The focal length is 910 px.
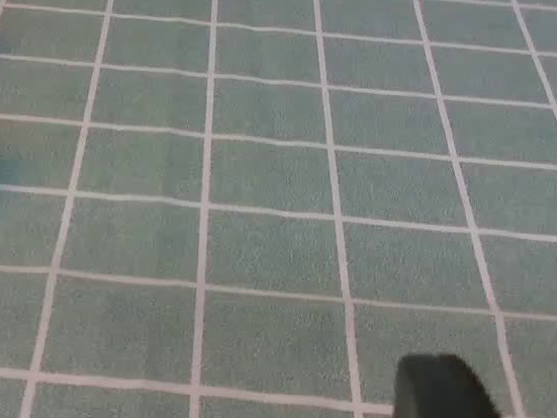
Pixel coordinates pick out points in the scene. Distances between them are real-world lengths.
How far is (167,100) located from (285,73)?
0.054m

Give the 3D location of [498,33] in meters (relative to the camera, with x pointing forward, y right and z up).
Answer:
(0.430, 0.099, 0.079)

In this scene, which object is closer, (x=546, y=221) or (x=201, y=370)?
(x=201, y=370)

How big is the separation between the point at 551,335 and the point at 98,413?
0.476 ft

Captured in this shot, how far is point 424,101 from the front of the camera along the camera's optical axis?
38.4cm

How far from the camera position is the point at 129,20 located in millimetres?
399

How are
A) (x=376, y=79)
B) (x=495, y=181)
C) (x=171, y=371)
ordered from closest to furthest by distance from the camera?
(x=171, y=371)
(x=495, y=181)
(x=376, y=79)

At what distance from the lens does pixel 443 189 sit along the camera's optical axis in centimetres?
34.6

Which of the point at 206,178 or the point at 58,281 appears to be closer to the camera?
the point at 58,281

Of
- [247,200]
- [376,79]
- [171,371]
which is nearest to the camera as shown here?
[171,371]

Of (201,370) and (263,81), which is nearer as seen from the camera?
(201,370)

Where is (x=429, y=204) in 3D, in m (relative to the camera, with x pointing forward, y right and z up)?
(0.339, 0.054, 0.002)

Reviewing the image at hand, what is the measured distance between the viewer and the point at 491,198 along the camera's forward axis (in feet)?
1.136

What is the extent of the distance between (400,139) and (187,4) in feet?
0.395

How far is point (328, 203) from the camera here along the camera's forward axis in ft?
1.087

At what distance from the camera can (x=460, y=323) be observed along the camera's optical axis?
300 millimetres

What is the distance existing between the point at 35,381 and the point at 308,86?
0.179 metres

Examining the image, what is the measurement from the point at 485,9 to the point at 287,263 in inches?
7.85

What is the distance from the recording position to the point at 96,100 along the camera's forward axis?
1.167ft

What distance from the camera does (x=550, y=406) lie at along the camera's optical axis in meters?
0.282

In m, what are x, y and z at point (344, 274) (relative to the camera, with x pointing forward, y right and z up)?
(0.307, 0.021, -0.022)

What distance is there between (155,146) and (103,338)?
93 mm

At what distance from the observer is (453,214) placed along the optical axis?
33.7 cm
